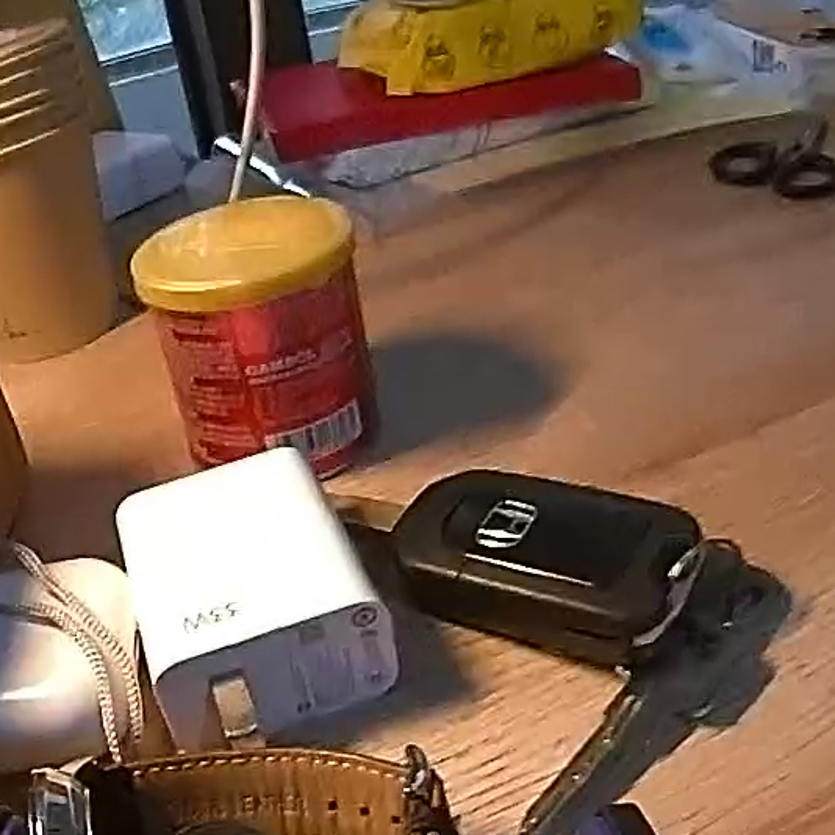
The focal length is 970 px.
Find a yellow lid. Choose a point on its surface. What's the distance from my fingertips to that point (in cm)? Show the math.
Where the fingertips would meet: pixel (309, 827), depth ≈ 12.9 cm
Yellow lid: pixel (246, 250), depth ≈ 22.9 cm
Forward = object depth − fingertip depth = 22.9 − 12.9 = 10.0 cm
Right of the fingertips ≈ -1.5 cm
Down from the fingertips ≈ -11.3 cm
Straight-line distance = √(forward² + right² + down²) = √(10.0² + (-1.5)² + (-11.3)²) = 15.2 cm
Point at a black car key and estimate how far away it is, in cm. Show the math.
Location: (552, 548)
Edge pixels: (522, 645), (568, 482)
Span in pixels = √((568 − 522)² + (645 − 482)²) = 169 px
True span ≈ 3.6 cm
Depth = focal length × true span ÷ span in pixels = 970 × 3.6 ÷ 169 = 20.7 cm
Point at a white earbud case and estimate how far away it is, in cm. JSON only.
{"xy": [27, 659], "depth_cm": 19.1}
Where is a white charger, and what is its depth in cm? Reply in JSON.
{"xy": [252, 594], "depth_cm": 18.5}
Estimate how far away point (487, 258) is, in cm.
33.6
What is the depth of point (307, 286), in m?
0.222
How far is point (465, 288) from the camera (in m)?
0.319
